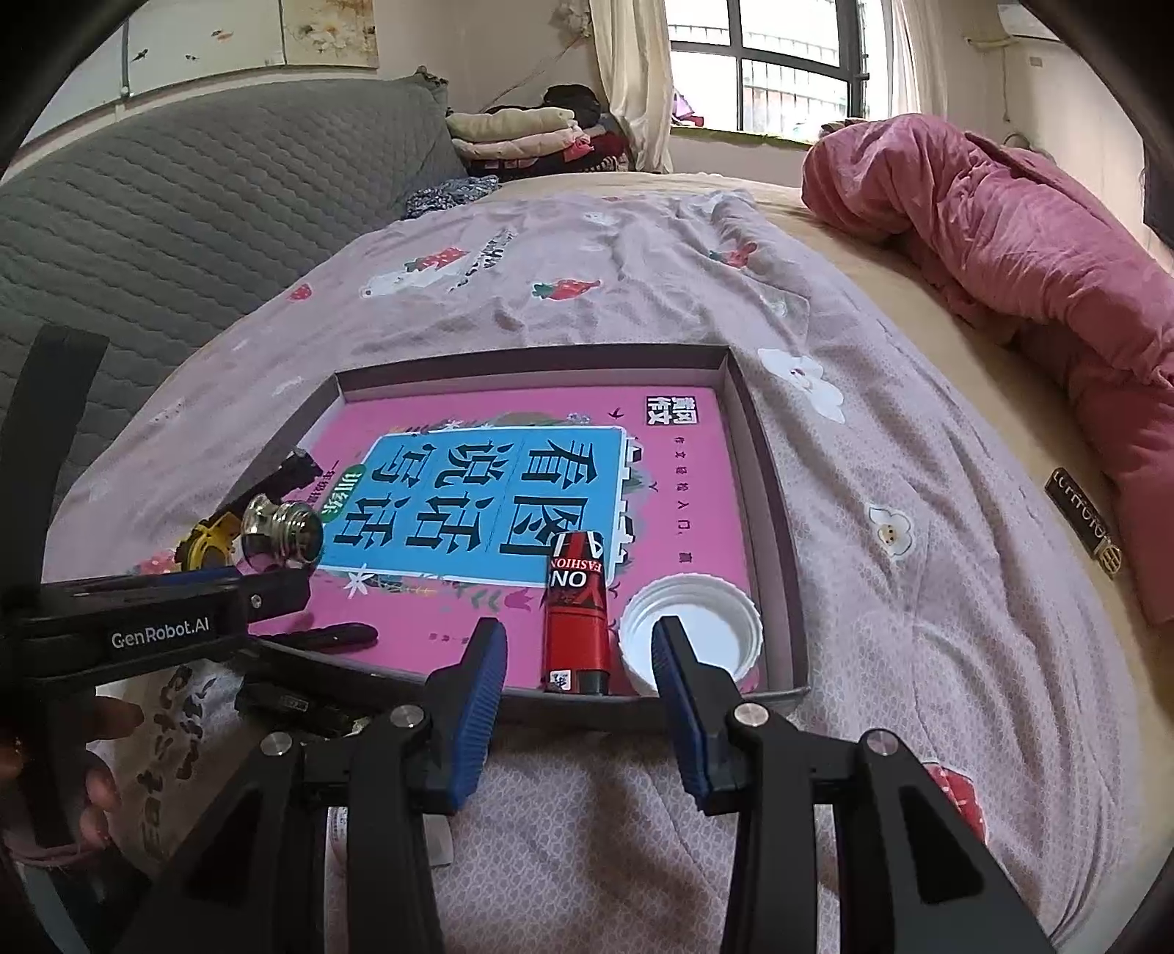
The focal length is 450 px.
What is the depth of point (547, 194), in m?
1.038
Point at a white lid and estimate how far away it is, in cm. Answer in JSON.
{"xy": [719, 617], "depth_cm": 15.5}
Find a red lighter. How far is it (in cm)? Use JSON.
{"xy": [577, 637], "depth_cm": 15.9}
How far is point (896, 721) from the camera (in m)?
0.132
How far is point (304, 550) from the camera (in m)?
0.196
